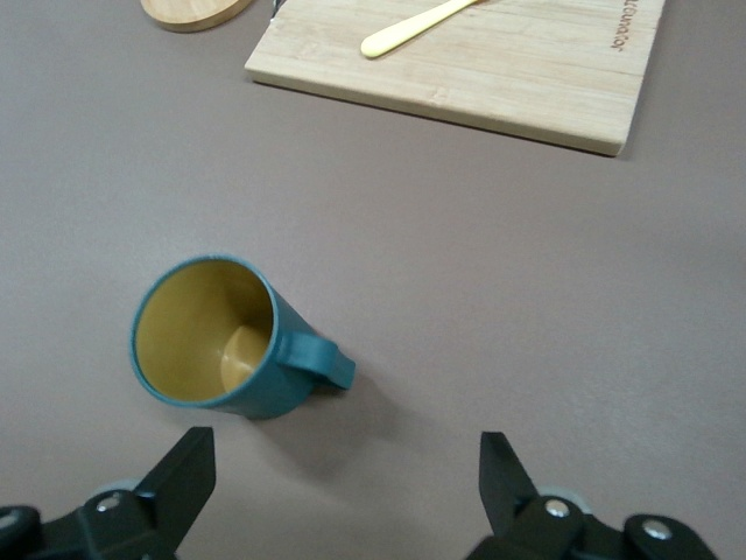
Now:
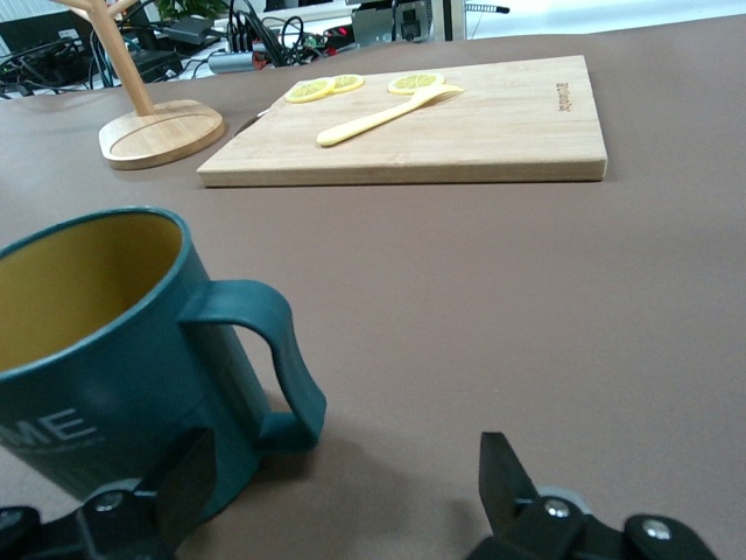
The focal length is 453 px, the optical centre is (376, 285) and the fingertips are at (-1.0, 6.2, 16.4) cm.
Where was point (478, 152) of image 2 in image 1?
[512, 104]
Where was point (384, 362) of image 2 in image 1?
[401, 318]
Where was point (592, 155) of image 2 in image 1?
[613, 136]
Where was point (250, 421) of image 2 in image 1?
[309, 370]
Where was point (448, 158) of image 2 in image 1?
[482, 106]
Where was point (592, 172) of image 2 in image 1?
[609, 149]
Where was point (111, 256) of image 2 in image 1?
[222, 288]
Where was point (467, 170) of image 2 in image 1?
[497, 124]
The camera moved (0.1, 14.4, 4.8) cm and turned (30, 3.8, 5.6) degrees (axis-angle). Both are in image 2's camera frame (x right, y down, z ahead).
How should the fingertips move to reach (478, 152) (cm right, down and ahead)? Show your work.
Match in image 1: (512, 104)
Lens distortion: small
Without the rotation = (512, 104) rotated by (-30, -3.8, -5.6) degrees = (466, 341)
Disparity in y = 341 - 152 = 189 px
Pixels from centre = 341 - 285 = 56 px
Depth = (focal length · move down - pixels from centre · move ahead) / disparity = (453 · 14.4 - 56 · 4.8) / 189 = (6523.2 - 268.8) / 189 = 6254.4 / 189 = 33.1 cm
Right of the camera = (x - centre x) · depth / focal length = (478 - 376) · 33.1 / 453 = 7.5 cm
Down from the camera = (y - centre y) · depth / focal length = (152 - 285) · 33.1 / 453 = -9.7 cm
Offset = (right, down, depth) - fingertips = (7.5, -9.7, 33.1) - (-1.0, 6.2, 16.4) = (8.5, -15.9, 16.7) cm
Between the fingers? no
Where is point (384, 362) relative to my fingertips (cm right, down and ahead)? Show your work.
Match in image 1: (401, 318)
Lens distortion: small
Without the rotation = (401, 318) rotated by (-30, -3.8, -5.6) degrees = (389, 590)
Disparity in y = 590 - 362 = 228 px
Pixels from centre = 590 - 285 = 305 px
Depth = (focal length · move down - pixels from centre · move ahead) / disparity = (453 · 14.4 - 305 · 4.8) / 228 = (6523.2 - 1464) / 228 = 5059.2 / 228 = 22.2 cm
Right of the camera = (x - centre x) · depth / focal length = (384 - 376) · 22.2 / 453 = 0.4 cm
Down from the camera = (y - centre y) · depth / focal length = (362 - 285) · 22.2 / 453 = 3.8 cm
Offset = (right, down, depth) - fingertips = (0.4, 3.8, 22.2) - (-1.0, 6.2, 16.4) = (1.4, -2.4, 5.8) cm
Between the fingers? no
